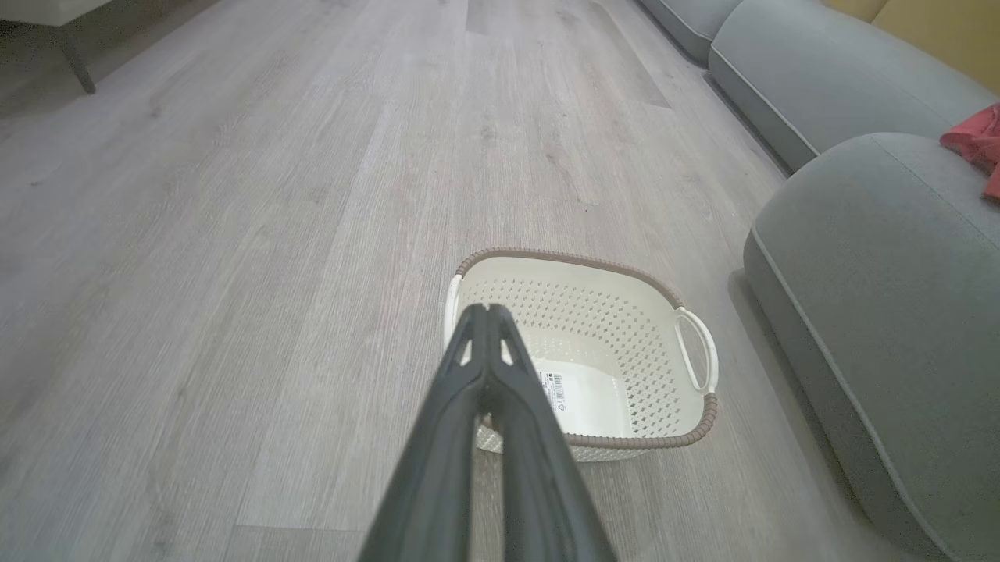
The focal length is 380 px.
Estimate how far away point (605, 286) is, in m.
0.542
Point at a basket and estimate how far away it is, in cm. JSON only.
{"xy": [598, 317], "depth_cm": 57.9}
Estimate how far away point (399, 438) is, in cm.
47.2
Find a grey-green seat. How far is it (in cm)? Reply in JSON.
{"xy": [873, 248], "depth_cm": 50.0}
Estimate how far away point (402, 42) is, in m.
1.243
